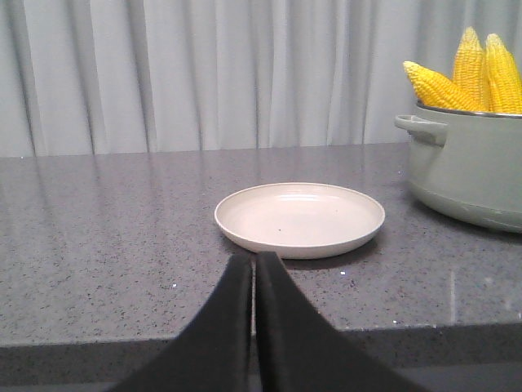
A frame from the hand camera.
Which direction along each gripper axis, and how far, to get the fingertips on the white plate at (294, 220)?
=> right by 2.3 in, then down by 6.3 in, then forward by 13.4 in
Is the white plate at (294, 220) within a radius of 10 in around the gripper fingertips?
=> no
